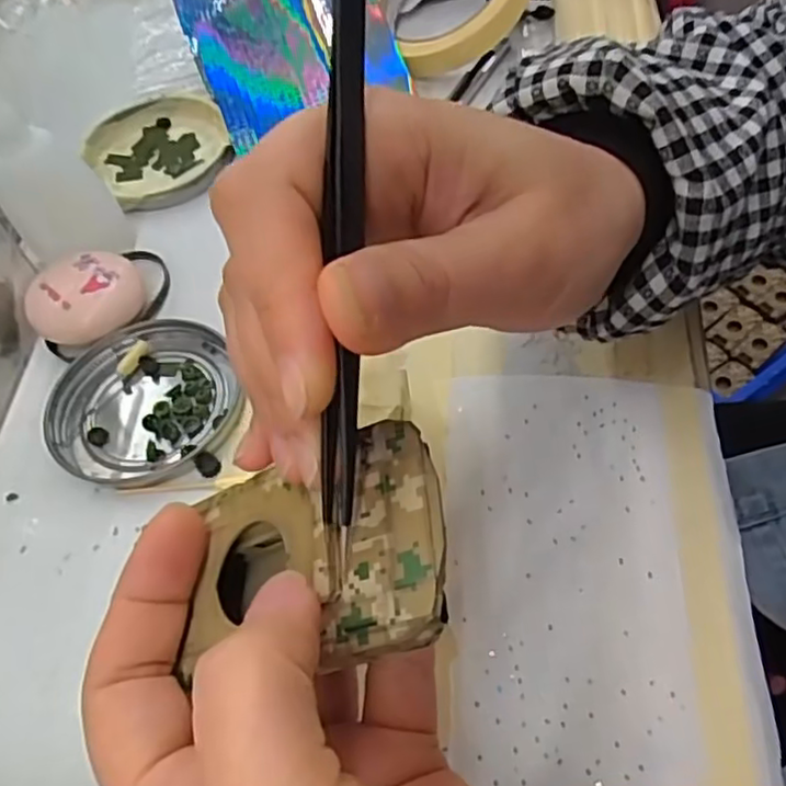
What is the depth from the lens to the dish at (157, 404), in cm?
29.9
